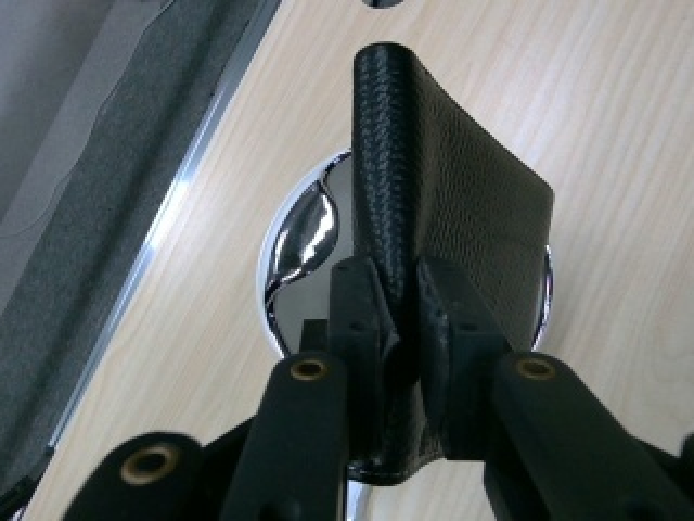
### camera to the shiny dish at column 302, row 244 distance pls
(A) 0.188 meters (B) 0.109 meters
(A) 0.188 meters

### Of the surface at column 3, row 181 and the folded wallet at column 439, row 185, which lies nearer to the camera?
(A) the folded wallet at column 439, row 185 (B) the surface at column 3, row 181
(A) the folded wallet at column 439, row 185

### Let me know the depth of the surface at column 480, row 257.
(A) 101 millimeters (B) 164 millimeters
(B) 164 millimeters

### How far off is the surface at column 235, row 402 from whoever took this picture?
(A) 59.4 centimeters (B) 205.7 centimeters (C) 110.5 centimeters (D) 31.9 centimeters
(D) 31.9 centimeters

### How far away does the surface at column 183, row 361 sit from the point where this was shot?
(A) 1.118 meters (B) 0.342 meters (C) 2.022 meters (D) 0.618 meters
(B) 0.342 meters

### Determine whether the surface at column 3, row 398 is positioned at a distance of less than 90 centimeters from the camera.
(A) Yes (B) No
(B) No

